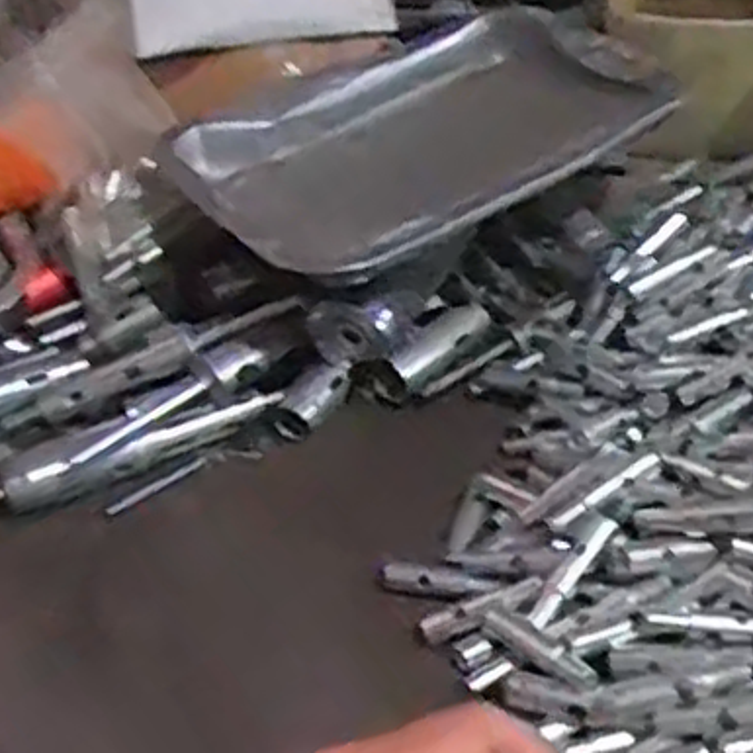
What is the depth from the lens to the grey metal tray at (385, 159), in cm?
61.7
